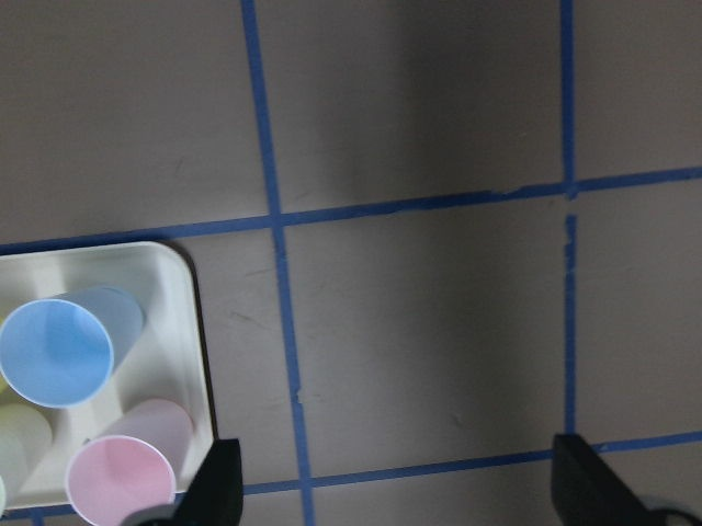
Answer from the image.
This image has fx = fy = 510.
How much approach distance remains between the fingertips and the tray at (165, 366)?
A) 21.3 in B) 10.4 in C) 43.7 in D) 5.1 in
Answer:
B
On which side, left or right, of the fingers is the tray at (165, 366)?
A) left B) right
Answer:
A
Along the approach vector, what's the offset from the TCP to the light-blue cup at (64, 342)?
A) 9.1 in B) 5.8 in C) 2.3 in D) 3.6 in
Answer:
A
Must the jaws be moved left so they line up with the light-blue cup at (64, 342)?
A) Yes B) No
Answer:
A
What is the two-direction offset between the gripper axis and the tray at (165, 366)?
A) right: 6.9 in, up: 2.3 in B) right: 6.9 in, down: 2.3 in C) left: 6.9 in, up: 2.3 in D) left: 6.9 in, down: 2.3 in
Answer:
D
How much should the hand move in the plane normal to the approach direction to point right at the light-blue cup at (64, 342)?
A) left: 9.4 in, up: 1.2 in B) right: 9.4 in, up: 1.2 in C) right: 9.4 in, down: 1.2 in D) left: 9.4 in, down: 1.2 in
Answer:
D
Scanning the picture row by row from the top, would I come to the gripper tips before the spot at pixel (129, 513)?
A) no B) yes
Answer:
B
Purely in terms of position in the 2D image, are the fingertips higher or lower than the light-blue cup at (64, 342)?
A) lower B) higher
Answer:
A
